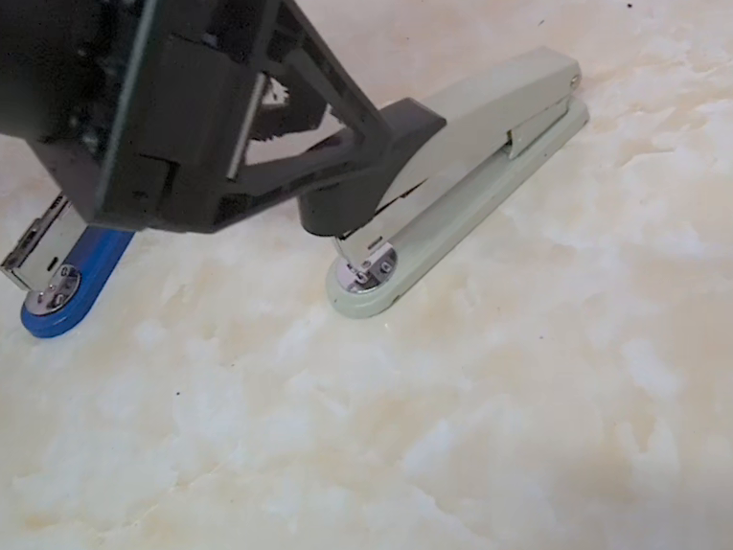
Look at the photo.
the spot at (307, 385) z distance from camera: 27.6cm
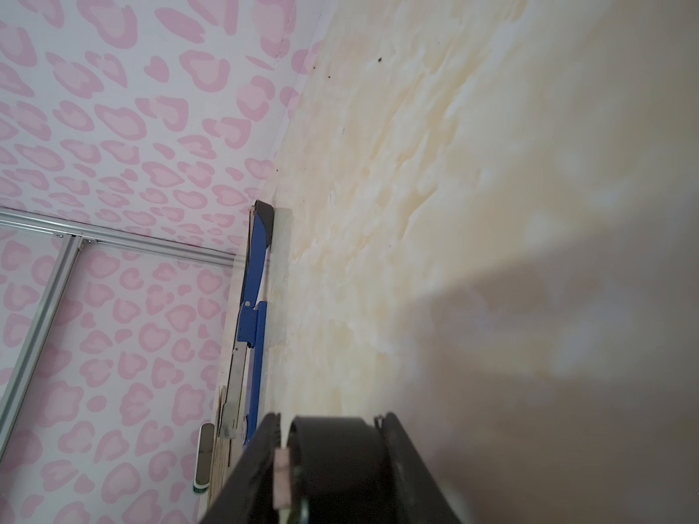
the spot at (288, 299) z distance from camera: 27.7cm
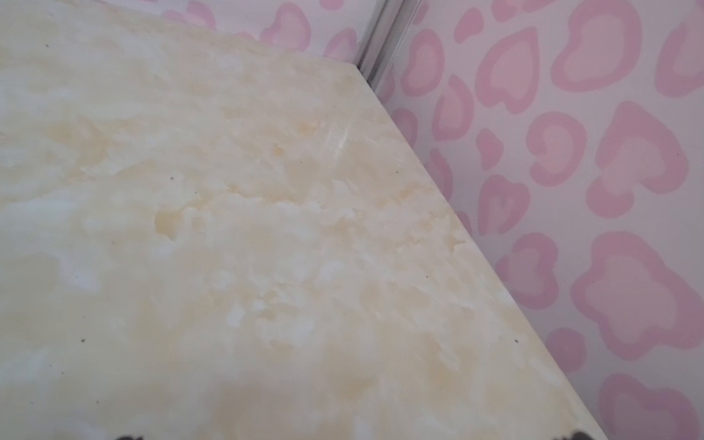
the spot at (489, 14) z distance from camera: 42.2cm
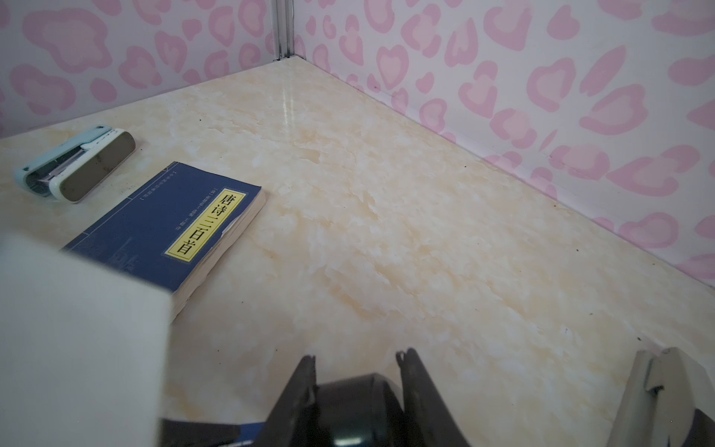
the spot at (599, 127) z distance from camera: 35.9cm
